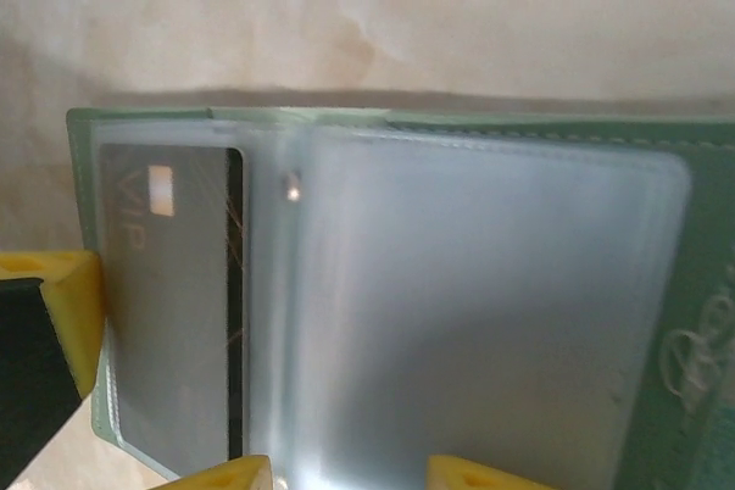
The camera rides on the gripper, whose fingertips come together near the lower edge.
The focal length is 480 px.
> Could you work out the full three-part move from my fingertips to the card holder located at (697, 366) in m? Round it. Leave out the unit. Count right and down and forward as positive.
(0.05, -0.03, -0.01)
